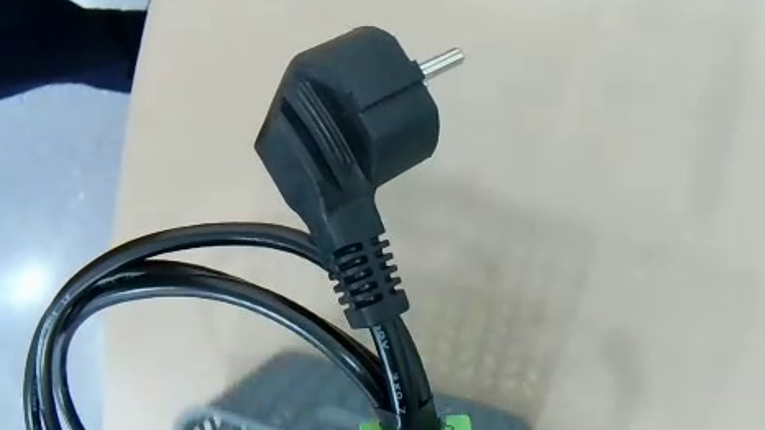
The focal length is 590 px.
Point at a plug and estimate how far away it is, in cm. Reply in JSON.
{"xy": [352, 117], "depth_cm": 12.1}
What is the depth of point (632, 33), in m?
0.343
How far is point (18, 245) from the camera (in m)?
1.407
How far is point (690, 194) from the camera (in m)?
0.363
